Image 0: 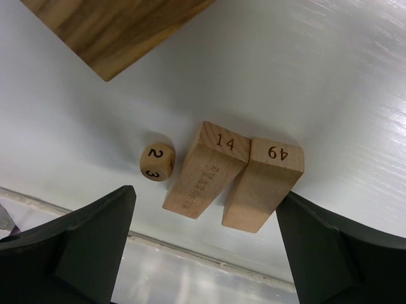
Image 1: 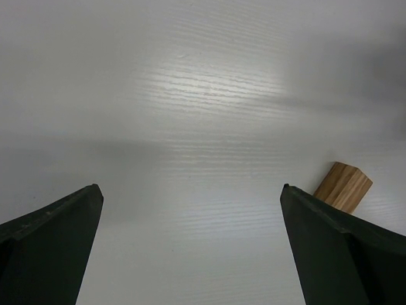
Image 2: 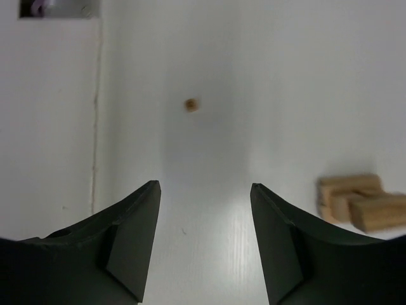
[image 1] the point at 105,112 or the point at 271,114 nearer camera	The point at 105,112.
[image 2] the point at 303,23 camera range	35.6 cm.
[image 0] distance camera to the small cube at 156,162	12.8 cm.
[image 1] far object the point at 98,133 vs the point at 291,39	The point at 291,39.
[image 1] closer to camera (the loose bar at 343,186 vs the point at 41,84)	The point at 41,84.
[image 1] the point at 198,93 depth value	25.7 cm.
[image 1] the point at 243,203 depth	29.4 cm.
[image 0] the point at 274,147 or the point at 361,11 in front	The point at 361,11.
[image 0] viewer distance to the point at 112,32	6.0 cm.
